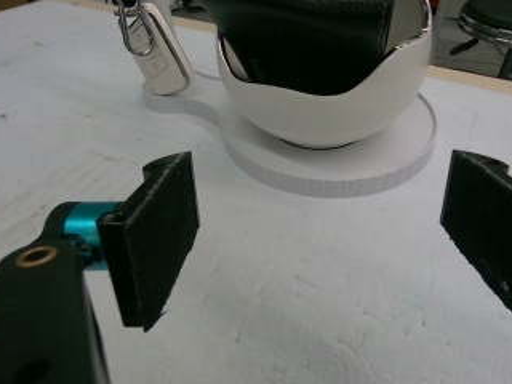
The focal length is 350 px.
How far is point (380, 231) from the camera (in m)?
0.203
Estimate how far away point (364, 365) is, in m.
0.149
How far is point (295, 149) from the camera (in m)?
0.238
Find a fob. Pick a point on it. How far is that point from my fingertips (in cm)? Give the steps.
Where the fingertips would meet: at (319, 218), depth ≈ 11.2 cm
Fob: at (164, 64), depth ≈ 28.5 cm
Forward = object depth - fingertip depth = 28.5 - 11.2 = 17.3 cm
Right of the fingertips ≈ -11.4 cm
Down from the fingertips ≈ -11.4 cm
Straight-line distance = √(forward² + right² + down²) = √(17.3² + (-11.4)² + (-11.4)²) = 23.6 cm
